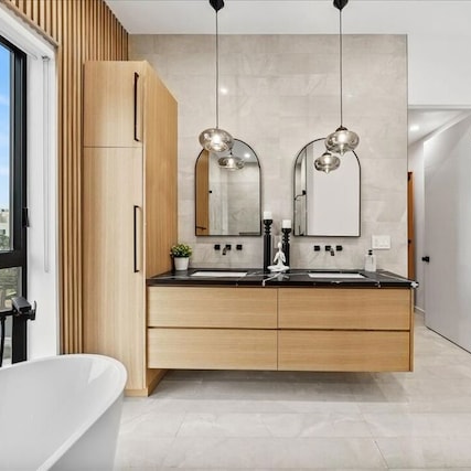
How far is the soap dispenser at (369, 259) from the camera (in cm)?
295.9
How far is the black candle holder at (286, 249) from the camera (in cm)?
294.5
